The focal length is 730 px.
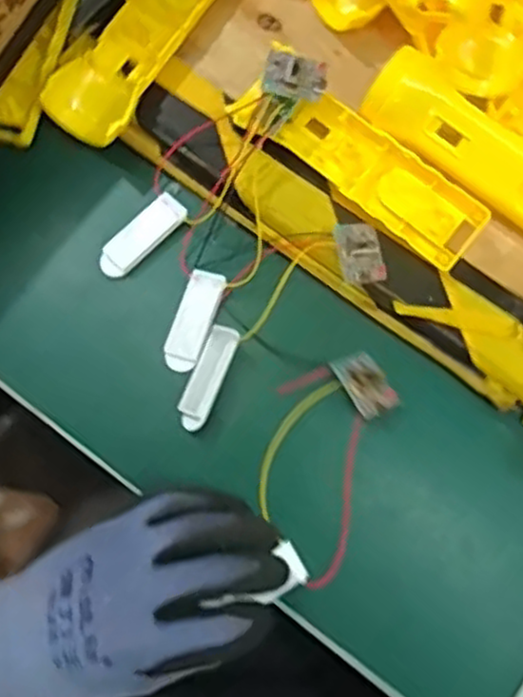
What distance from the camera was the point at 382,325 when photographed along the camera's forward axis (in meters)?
0.414

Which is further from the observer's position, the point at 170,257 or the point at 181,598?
the point at 170,257

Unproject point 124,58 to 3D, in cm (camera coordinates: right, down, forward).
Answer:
(-8.4, -17.8, 43.9)

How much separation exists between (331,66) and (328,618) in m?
0.326

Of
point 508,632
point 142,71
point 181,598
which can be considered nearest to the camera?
point 181,598

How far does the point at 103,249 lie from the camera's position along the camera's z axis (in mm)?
435

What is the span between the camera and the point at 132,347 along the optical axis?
419mm

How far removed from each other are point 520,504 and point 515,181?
0.179 metres

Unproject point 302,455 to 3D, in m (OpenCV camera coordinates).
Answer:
(0.024, 0.058, 0.405)

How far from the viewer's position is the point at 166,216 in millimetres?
434

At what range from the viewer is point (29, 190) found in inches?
17.59

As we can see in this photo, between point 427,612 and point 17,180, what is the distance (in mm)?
344

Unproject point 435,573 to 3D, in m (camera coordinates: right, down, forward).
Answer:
(0.094, 0.121, 0.397)

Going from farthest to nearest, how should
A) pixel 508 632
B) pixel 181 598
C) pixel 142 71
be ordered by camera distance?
pixel 142 71
pixel 508 632
pixel 181 598

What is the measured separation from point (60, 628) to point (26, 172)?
0.259 m

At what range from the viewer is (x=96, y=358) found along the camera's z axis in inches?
16.54

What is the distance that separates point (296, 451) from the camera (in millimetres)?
406

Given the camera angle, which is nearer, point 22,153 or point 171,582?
point 171,582

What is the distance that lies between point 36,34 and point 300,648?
0.413 m

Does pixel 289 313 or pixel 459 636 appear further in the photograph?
pixel 289 313

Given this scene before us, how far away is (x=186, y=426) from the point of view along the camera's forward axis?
1.332 ft

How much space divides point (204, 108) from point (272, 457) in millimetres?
216

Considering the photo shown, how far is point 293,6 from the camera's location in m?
0.456
